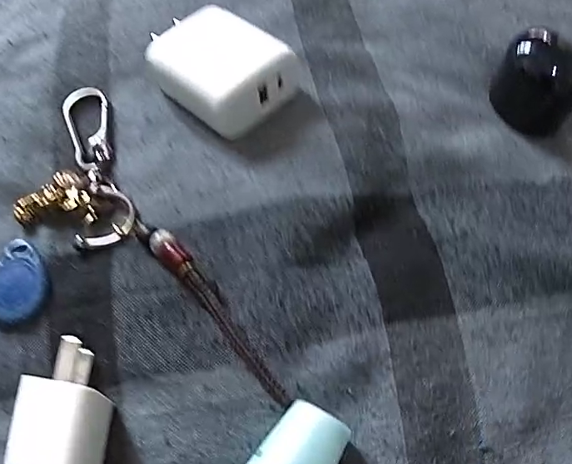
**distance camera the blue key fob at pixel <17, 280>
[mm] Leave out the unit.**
170

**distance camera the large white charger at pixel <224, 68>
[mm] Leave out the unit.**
190

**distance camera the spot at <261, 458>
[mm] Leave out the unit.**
132

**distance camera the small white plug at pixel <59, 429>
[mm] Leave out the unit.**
130

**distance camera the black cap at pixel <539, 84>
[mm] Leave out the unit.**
186

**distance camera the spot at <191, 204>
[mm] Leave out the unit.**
186

